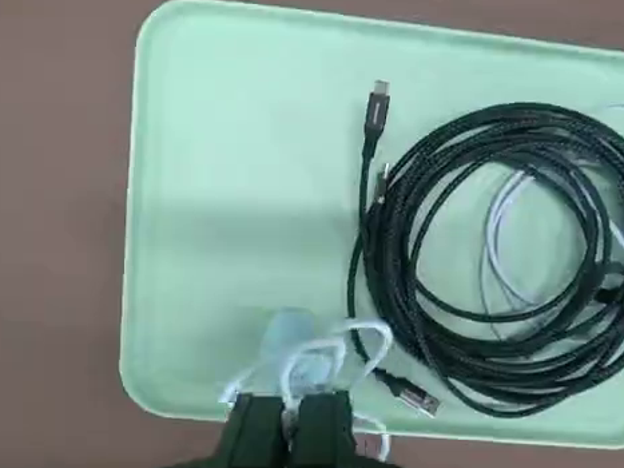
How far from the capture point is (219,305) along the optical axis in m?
0.344

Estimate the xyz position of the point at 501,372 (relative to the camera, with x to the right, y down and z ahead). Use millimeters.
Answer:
(128, 93, 340)

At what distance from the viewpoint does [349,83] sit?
331mm

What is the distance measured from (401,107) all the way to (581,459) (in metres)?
0.284

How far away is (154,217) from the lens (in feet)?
1.104

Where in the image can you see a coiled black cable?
(523, 253)

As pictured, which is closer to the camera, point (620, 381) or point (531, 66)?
point (531, 66)

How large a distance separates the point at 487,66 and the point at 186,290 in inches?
9.56

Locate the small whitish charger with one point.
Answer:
[290,330]

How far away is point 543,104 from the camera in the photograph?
326 millimetres

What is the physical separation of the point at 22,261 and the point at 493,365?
1.043 ft

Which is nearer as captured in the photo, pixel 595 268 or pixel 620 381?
pixel 595 268

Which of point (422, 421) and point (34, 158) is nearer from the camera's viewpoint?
point (34, 158)

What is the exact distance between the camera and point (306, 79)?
12.98 inches

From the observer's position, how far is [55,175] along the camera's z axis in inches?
13.11

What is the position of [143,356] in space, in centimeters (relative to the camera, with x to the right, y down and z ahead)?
(-11.3, 8.2, 34.5)

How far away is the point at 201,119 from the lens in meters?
0.331

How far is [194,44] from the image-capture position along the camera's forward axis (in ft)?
1.069

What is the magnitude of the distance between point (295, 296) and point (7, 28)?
0.242m
